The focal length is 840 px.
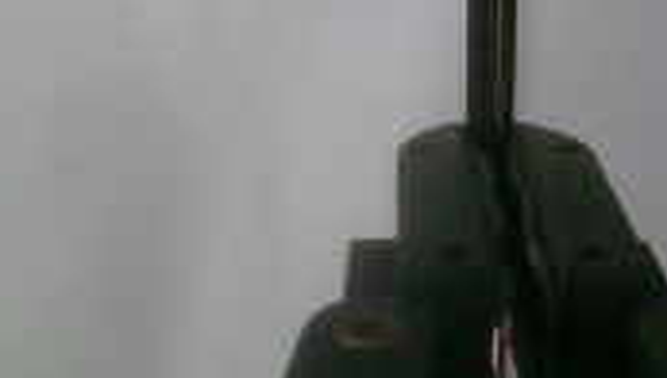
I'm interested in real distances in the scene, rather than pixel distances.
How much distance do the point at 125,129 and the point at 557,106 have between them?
9.0 cm

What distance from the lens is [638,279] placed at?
0.07 metres

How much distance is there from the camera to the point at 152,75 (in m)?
0.17

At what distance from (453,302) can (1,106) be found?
0.12 metres

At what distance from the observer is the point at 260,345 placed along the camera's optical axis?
6.48 inches

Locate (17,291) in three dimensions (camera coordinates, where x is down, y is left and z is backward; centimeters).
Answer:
(1.9, 5.9, -16.4)

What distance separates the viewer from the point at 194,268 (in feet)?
0.55

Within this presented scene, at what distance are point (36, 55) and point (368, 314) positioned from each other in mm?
124

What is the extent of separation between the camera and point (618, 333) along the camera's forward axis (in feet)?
0.24

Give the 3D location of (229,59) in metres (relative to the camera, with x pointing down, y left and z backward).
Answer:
(-0.027, 0.021, -0.175)

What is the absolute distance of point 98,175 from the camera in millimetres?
169

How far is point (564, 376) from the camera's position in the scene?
74 millimetres

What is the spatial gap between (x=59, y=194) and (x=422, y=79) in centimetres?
7.6

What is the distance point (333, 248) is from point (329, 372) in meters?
0.10

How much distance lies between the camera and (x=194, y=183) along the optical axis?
6.68 inches

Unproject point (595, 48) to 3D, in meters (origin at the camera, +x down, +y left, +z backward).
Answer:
(-0.031, -0.058, -0.180)

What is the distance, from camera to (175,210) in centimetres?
16.9
